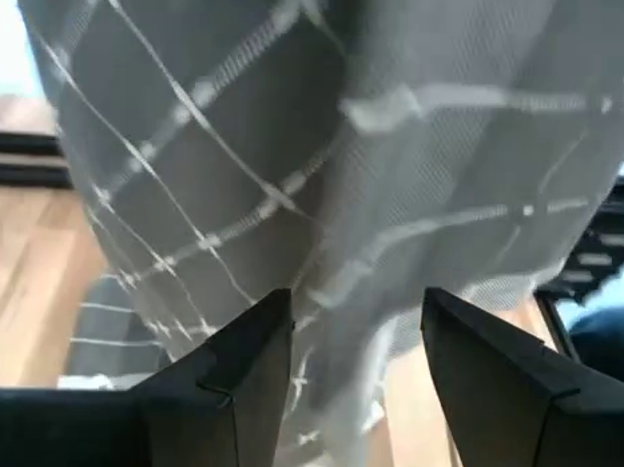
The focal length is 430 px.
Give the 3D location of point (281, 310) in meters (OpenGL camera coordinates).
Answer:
(-0.006, -0.016, -0.091)

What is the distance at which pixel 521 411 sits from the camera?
6.2 cm

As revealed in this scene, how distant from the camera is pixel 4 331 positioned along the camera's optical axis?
0.37 meters

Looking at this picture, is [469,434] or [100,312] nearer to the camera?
[469,434]

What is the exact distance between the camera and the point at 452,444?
36.2cm

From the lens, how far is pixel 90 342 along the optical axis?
37.7cm

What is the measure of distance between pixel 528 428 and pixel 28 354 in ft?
1.36

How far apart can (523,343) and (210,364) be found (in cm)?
5.2

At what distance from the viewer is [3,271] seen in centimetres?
41.2

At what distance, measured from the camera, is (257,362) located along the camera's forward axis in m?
0.07

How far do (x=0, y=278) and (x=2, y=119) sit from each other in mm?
266

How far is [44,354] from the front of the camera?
366 millimetres

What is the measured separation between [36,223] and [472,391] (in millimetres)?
499

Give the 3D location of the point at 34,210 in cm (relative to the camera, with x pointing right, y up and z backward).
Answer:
(-30.5, 2.6, -46.6)

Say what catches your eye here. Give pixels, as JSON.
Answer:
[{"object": "hanging cloth", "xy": [342, 191]}]

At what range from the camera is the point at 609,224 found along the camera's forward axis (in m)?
0.57

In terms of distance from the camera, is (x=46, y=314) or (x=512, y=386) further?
(x=46, y=314)

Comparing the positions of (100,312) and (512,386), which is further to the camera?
(100,312)
